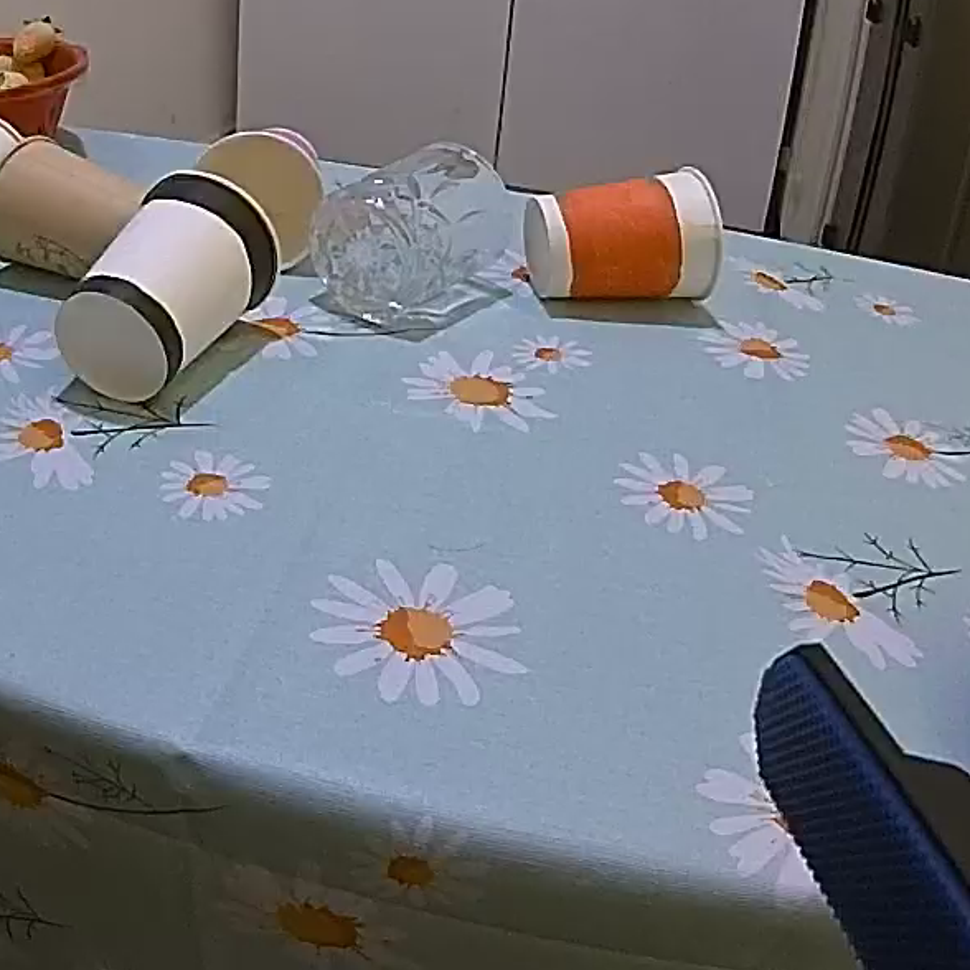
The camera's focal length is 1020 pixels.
How wide is the orange-sleeved cup at (x=634, y=235) where the fingers would close on it? Round it. Don't use digits. six centimetres
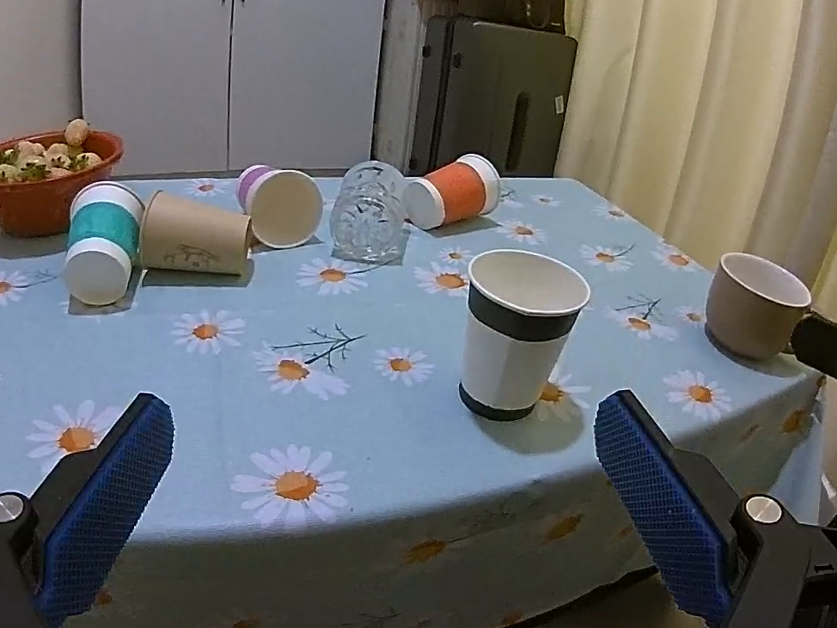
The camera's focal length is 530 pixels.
How wide is the brown paper cup at (x=196, y=236) where the fingers would close on it? Round it. Don't use digits. six centimetres
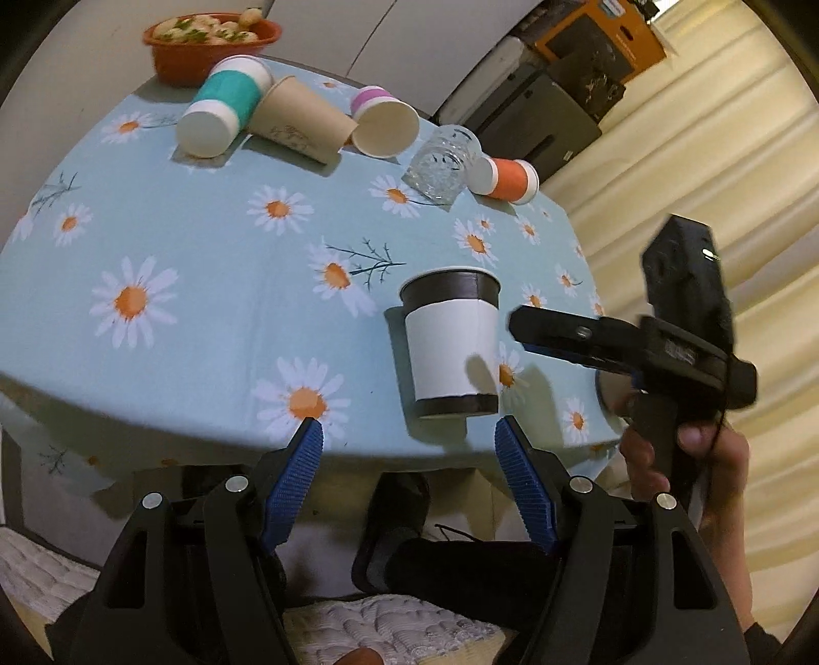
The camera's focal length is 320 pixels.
How wide is the black-and-white paper cup at (x=450, y=306) where the fingers would close on it? Round it. Don't use digits. six centimetres
